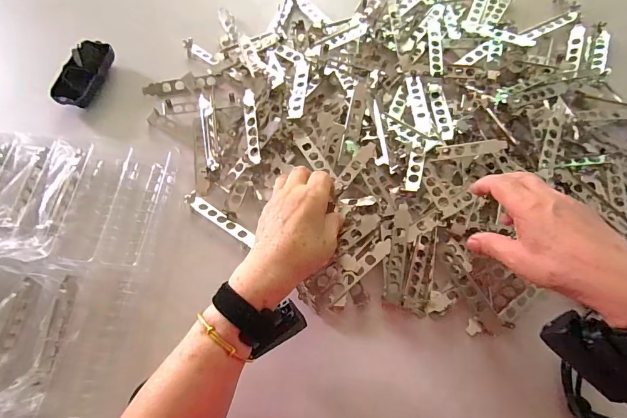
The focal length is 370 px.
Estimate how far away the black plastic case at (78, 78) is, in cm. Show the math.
Edge pixels: (101, 42), (65, 105)
Physical size ≈ 10.7 cm
Size in the image = √((101 − 65)² + (105 − 42)²) = 73 px
Depth = focal length × physical size ÷ size in the image = 370 × 10.7 ÷ 73 = 54.2 cm
